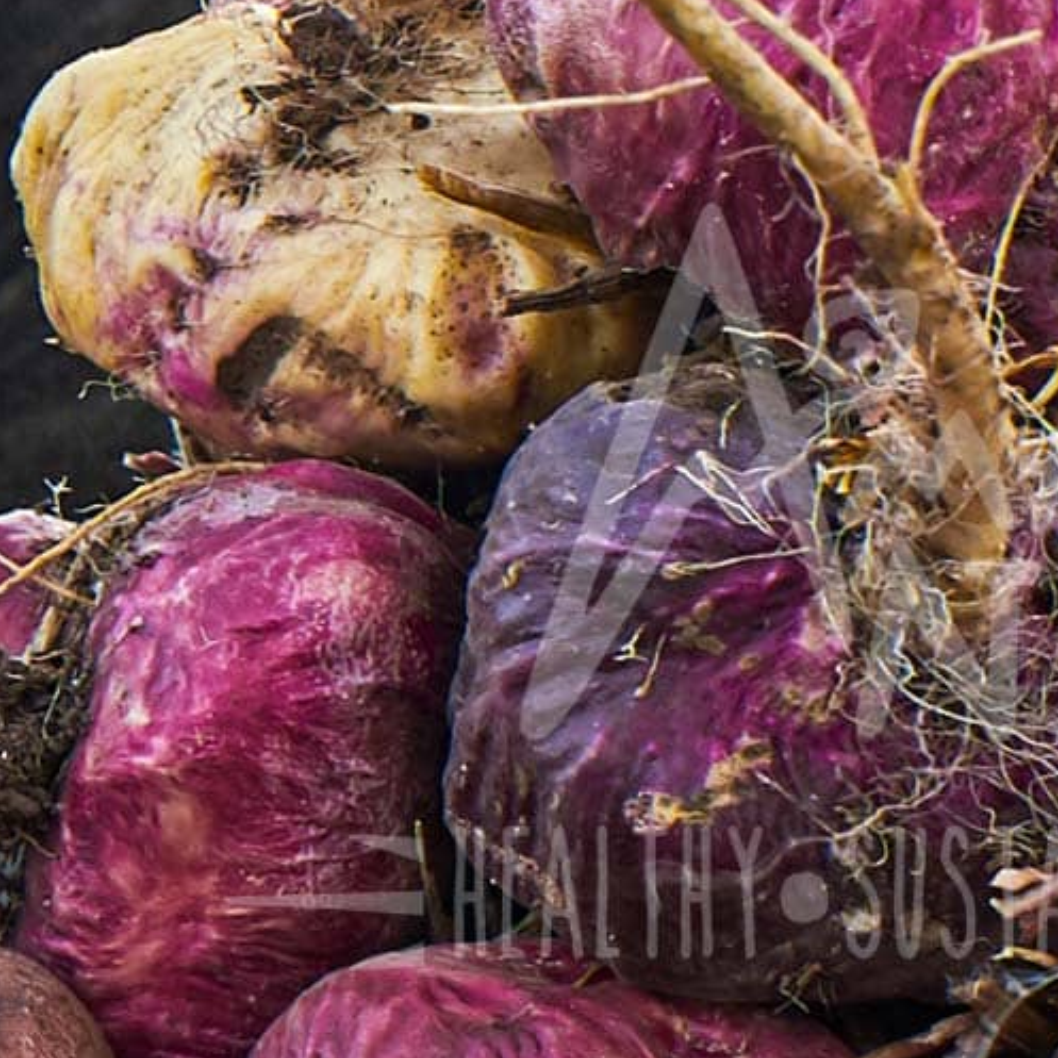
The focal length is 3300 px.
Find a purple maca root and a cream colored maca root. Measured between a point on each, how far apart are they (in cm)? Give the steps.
Purple maca root: at (931, 60), depth ≈ 23.1 cm
Cream colored maca root: at (313, 237), depth ≈ 25.3 cm
Offset in the image plane ≈ 4.9 cm
Depth offset = 25.3 − 23.1 = 2.2 cm
Total distance = √(offset in the image plane² + depth offset²) = √(4.9² + 2.2²) = 5.4 cm
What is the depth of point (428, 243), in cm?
25.3
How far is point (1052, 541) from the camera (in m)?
0.230
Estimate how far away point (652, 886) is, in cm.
22.6
